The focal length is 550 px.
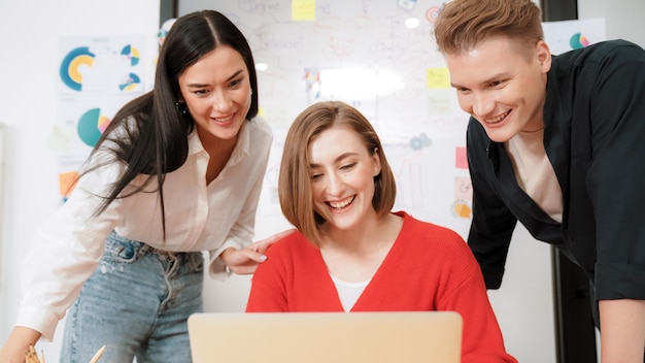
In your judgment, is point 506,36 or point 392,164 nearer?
point 506,36

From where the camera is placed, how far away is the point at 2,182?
84.7 inches

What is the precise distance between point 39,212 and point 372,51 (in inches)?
55.8

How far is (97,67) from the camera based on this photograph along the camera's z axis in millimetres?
2137

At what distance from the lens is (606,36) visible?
6.30ft

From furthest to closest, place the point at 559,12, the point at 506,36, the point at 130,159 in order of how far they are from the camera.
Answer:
the point at 559,12, the point at 130,159, the point at 506,36

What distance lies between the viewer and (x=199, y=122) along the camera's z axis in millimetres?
1264

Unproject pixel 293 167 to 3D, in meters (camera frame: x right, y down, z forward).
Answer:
(-0.06, -0.03, 1.21)

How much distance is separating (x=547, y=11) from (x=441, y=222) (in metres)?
0.83

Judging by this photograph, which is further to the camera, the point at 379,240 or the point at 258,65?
the point at 258,65

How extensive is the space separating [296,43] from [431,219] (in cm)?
80

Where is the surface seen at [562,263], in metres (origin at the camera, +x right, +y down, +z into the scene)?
(0.81, 0.28, 1.87)

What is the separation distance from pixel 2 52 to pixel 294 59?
1209 mm

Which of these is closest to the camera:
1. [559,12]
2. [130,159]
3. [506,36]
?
[506,36]

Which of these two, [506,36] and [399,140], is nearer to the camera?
[506,36]

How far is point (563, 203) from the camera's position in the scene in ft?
3.52

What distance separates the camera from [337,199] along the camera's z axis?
1.20 meters

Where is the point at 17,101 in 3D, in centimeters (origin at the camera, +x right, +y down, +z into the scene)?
(-122, -32, 220)

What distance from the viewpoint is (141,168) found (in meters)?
1.14

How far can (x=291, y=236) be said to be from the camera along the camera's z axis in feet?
4.19

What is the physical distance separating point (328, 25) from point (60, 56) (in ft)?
3.52

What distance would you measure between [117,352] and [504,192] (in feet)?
3.17

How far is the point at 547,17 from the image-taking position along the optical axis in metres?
1.93
